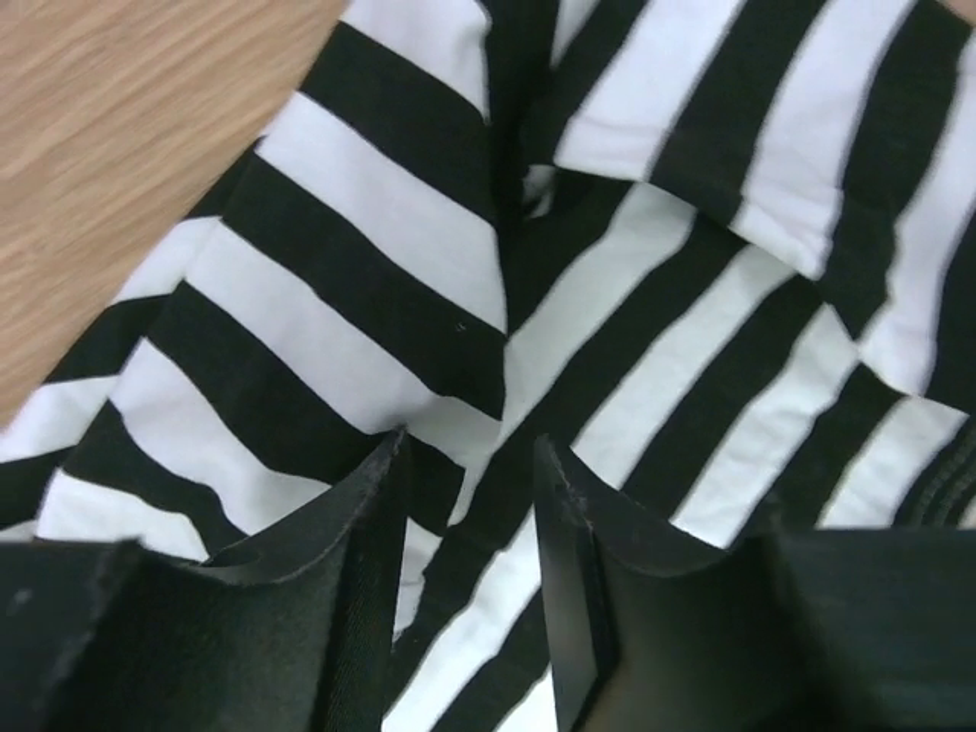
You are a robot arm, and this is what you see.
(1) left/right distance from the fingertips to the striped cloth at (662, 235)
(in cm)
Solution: I need to move sideways to line up with the striped cloth at (662, 235), and the move is 5.0 centimetres to the right.
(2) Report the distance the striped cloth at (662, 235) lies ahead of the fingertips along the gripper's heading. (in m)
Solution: In the gripper's forward direction, the gap from the tips to the striped cloth at (662, 235) measures 0.048 metres.
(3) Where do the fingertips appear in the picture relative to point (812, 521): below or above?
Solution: In the picture, the fingertips are above point (812, 521).
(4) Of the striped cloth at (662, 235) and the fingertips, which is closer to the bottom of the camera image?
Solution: The fingertips are closer to the bottom edge than the striped cloth at (662, 235).
